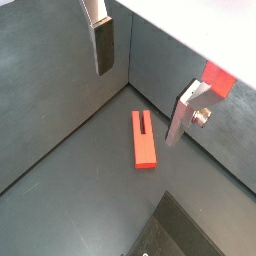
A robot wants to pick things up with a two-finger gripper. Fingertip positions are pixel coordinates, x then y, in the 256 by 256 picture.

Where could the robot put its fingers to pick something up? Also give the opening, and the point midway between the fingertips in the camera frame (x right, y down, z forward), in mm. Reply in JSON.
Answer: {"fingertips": [[128, 140], [156, 139]], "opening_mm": 61, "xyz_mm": [37, 17, 333]}

